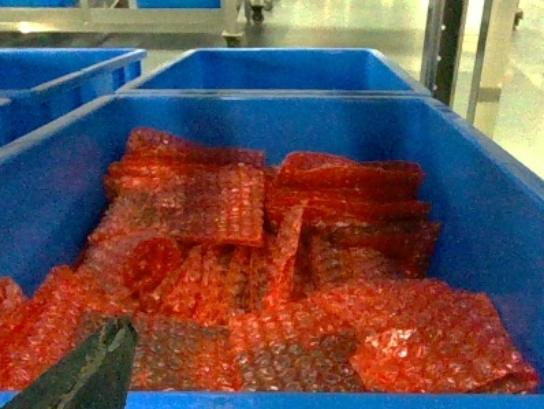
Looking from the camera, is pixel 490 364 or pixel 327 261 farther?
pixel 327 261

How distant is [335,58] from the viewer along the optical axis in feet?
3.288

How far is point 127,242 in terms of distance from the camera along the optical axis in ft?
1.303

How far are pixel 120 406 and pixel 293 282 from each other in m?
0.275

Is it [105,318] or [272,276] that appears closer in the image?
[105,318]

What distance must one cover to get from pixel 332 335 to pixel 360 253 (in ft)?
0.564

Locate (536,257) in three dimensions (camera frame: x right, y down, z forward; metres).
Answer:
(0.143, 0.029, 0.289)

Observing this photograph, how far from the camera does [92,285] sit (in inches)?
13.59

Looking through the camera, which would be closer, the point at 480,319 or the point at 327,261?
the point at 480,319

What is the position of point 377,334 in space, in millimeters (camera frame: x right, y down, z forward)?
(57, 70, 290)

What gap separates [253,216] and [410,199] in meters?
0.161

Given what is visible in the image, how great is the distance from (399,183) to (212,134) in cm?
20.8

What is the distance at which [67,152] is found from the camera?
46.2 centimetres

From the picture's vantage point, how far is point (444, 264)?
0.466 m

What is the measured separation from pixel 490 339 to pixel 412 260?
206 mm

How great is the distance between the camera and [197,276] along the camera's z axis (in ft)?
1.234

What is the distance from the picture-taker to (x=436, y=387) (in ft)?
0.841

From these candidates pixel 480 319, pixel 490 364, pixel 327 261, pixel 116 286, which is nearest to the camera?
pixel 490 364

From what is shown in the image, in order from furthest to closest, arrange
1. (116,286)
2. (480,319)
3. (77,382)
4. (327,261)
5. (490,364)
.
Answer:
(327,261) → (116,286) → (480,319) → (490,364) → (77,382)

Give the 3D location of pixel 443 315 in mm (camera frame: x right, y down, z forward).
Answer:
(96, 62, 302)

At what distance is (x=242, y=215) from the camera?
17.89 inches

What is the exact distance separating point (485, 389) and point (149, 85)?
1.893 feet

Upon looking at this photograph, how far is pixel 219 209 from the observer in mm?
464
